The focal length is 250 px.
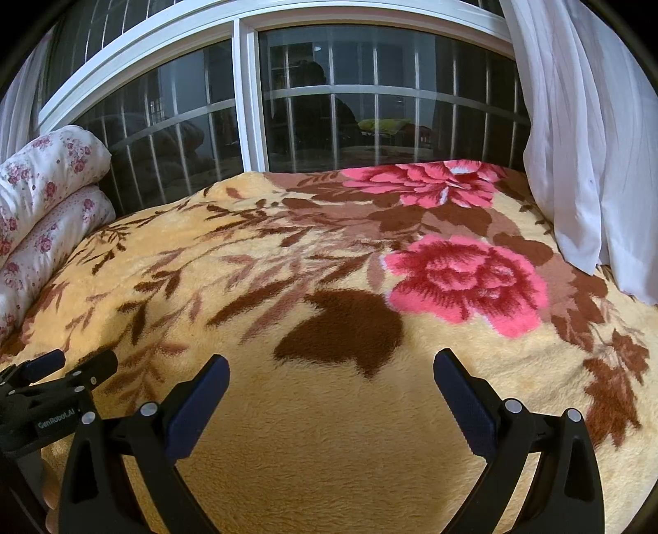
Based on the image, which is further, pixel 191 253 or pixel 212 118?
pixel 212 118

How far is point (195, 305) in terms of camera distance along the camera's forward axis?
0.221 m

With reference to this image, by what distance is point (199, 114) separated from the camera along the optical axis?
494 mm

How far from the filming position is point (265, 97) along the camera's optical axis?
486 mm

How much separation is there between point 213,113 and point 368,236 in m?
0.562

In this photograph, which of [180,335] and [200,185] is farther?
[200,185]

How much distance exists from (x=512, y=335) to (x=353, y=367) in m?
0.145

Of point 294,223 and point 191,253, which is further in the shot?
point 294,223

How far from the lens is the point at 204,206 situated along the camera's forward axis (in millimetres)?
420

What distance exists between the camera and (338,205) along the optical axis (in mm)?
391

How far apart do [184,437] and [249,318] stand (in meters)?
0.152

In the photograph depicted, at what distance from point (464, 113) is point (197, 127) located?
0.724 metres

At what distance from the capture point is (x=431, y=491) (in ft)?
0.293

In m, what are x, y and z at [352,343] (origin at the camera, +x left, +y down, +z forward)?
(-0.016, 0.044, 0.189)

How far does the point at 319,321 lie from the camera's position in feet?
0.680

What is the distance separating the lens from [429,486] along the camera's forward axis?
0.303 feet

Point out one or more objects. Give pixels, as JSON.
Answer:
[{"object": "white curtain", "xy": [584, 144]}, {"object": "barred window", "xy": [329, 103]}]

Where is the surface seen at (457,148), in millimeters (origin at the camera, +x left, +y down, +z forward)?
(-349, -379, 560)
